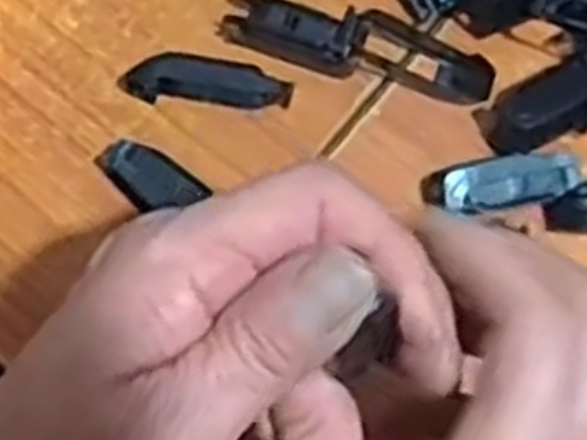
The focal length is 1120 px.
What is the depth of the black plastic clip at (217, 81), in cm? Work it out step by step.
Opposite edges: (120, 77), (294, 90)
Actual size ≈ 6.0 cm
Apparent size = √((294 - 120)² + (90 - 77)²) = 174 px
Depth = focal length · actual size / apparent size = 1120 · 6.0 / 174 = 38.6 cm
